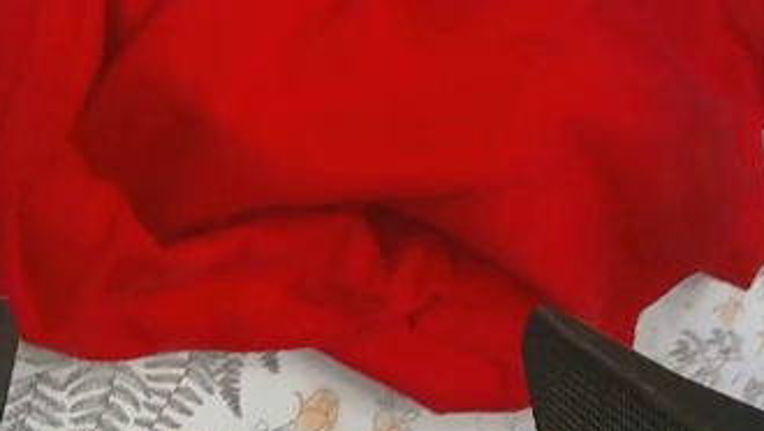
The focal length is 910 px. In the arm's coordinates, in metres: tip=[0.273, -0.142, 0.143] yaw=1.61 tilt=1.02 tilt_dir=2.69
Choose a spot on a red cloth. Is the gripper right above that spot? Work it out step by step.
Red cloth: at (357, 93)
Going straight down, the gripper lands at: (37, 276)
Error right in the image ~ 0.080 m
Error up in the image ~ 0.047 m
Image right, in the arm's axes = (cos(yaw), sin(yaw)) = (cos(1.61), sin(1.61)) = (-0.039, 0.999)
Image up, in the arm's axes = (-sin(yaw), cos(yaw)) = (-0.999, -0.039)
Move = error right * image right + error up * image up = 0.080 * (-0.039, 0.999) + 0.047 * (-0.999, -0.039) = (-0.050, 0.078) m
Target = tip + move = (0.273, -0.142) + (-0.050, 0.078) = (0.223, -0.064) m
Length of the move = sqrt((-0.050)**2 + 0.078**2) = 0.093 m
Lined up (within 0.02 m)? 0.093 >= 0.02, so no
